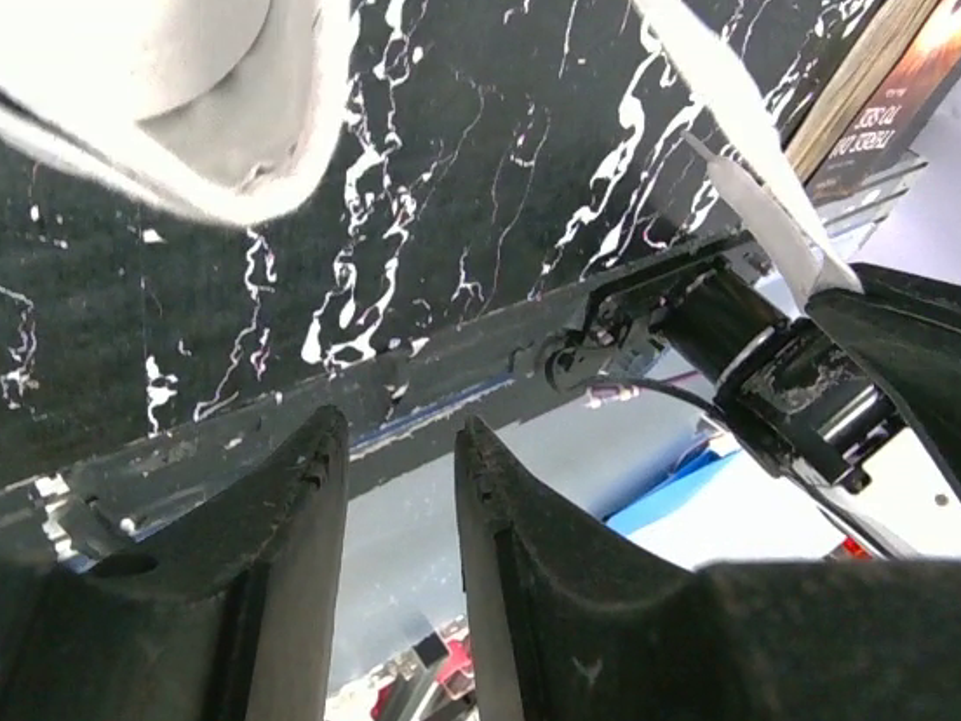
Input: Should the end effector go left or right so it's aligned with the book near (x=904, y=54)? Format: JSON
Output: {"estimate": "right"}
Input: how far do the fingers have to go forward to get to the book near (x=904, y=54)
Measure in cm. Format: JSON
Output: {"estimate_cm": 31.0}
